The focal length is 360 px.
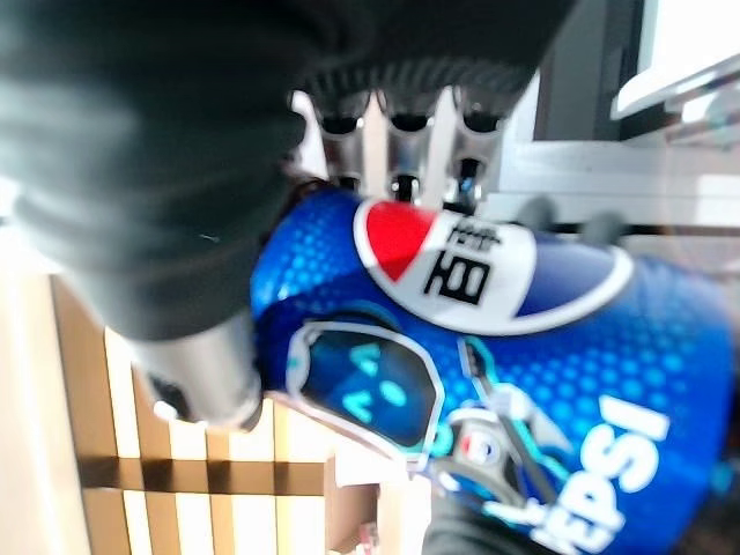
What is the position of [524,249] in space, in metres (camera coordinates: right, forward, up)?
(0.042, 0.089, 0.011)

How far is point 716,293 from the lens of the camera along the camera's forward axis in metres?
0.081

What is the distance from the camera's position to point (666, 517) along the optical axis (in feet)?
0.230

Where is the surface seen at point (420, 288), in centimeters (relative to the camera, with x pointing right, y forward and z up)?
(1.6, 8.9, 0.2)

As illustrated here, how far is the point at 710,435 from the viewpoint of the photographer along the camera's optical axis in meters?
0.069

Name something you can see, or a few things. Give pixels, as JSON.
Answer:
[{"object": "bottle", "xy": [487, 348]}]

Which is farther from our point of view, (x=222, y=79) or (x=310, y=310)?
(x=310, y=310)

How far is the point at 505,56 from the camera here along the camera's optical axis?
69mm

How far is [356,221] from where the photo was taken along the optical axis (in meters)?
0.099

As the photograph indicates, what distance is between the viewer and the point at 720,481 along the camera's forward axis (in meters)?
0.068

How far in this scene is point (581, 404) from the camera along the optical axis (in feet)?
0.245

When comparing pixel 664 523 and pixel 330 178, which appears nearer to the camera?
pixel 664 523

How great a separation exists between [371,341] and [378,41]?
0.059m

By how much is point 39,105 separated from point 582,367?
96 mm

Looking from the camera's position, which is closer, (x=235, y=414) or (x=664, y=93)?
(x=235, y=414)

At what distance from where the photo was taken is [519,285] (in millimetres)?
85
